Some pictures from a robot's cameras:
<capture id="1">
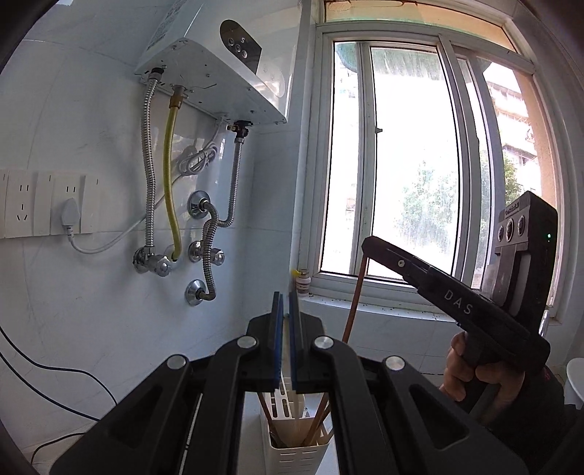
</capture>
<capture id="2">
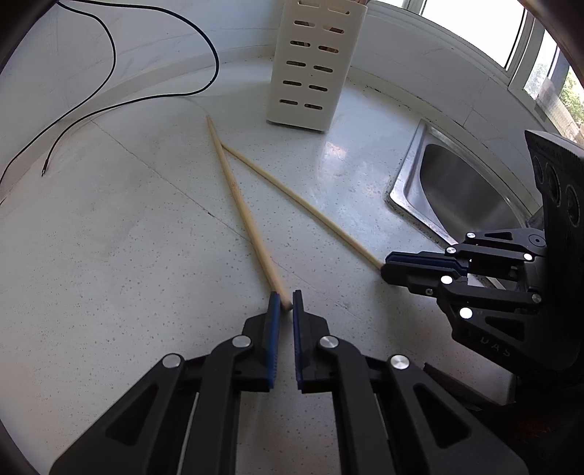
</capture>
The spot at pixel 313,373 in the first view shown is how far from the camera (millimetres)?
The spot at pixel 313,373 in the first view shown sits about 68 millimeters away.
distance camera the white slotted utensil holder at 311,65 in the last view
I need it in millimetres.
It's 172 millimeters away.
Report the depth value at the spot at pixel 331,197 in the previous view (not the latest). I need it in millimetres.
I'd say 688 millimeters.
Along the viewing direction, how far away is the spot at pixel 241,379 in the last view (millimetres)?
Its depth is about 65 millimeters.
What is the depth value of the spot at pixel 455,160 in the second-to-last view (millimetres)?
It's roughly 526 millimeters from the lens.
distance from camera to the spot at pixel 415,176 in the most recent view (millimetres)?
About 252 millimeters.
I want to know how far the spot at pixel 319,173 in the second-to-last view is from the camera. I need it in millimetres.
659 millimeters, roughly.
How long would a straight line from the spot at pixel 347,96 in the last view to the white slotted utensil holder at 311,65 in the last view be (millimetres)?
Roughly 235 millimeters.
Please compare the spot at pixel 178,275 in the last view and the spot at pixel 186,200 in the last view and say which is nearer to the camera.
The spot at pixel 178,275 in the last view is nearer.
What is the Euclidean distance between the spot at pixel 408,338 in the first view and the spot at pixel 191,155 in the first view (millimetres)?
Estimated: 710 millimeters.
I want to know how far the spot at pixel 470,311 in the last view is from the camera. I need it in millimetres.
Somewhere near 80 millimeters.
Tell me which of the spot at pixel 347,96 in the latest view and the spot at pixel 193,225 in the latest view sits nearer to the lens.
The spot at pixel 193,225 in the latest view is nearer the lens.
